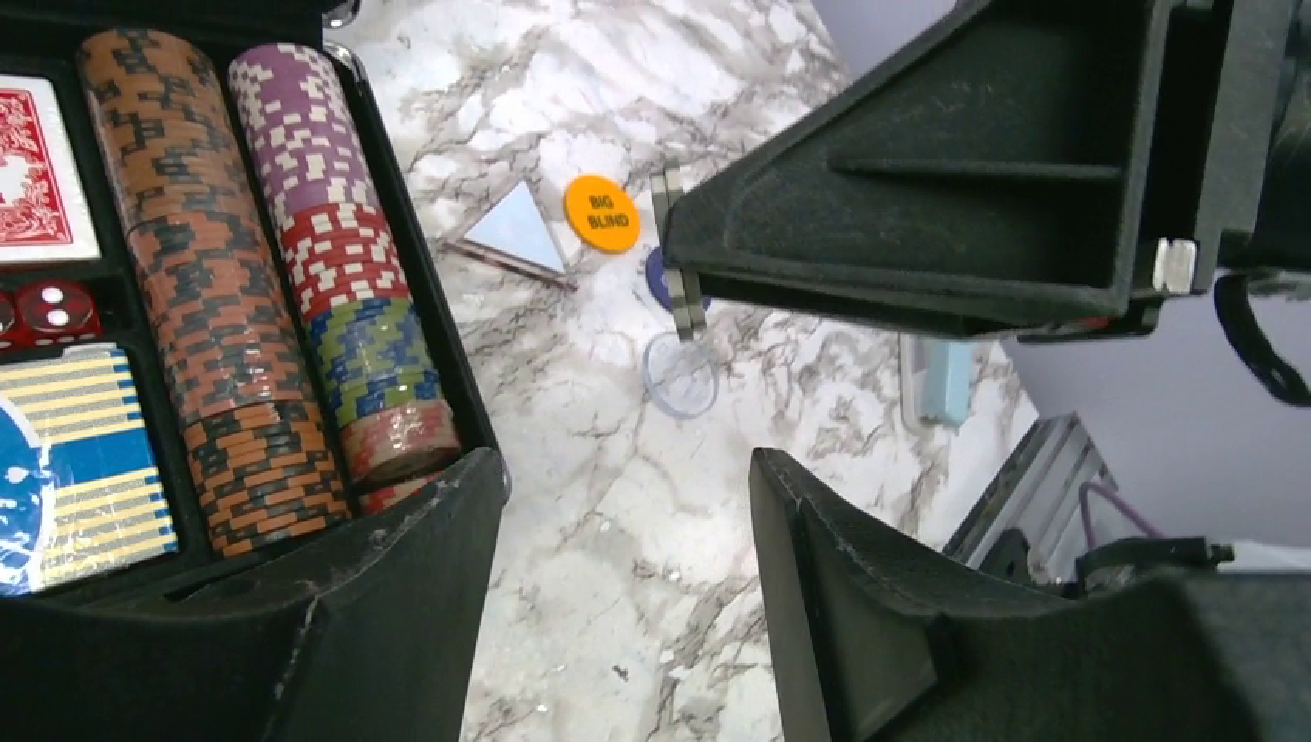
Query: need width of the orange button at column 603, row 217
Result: About 48 mm.
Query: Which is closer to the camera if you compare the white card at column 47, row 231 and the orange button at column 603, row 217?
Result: The white card.
